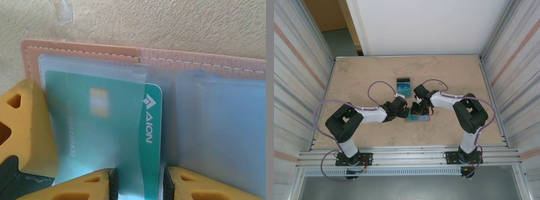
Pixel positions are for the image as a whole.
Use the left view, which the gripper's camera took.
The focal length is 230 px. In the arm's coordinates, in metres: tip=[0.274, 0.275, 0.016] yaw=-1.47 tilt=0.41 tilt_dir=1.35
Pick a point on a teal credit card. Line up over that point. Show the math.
Teal credit card: pixel (150, 125)
Spot straight below the gripper: (141, 177)
Gap right in the picture: about 0.005 m
Gap up in the picture: about 0.028 m
Picture right, in the arm's axes = (cos(yaw), sin(yaw)) = (cos(-1.47), sin(-1.47)) = (0.101, -0.995)
Picture up, in the arm's axes = (-sin(yaw), cos(yaw)) = (0.995, 0.101)
Move = gap right * picture right + gap up * picture up = 0.005 * (0.101, -0.995) + 0.028 * (0.995, 0.101) = (0.028, -0.002) m
Goal = tip + move = (0.274, 0.275) + (0.028, -0.002) = (0.302, 0.273) m
Length of the move = sqrt(0.028^2 + (-0.002)^2) = 0.028 m
Lined up before the move (within 0.02 m)? 0.028 >= 0.02, so no
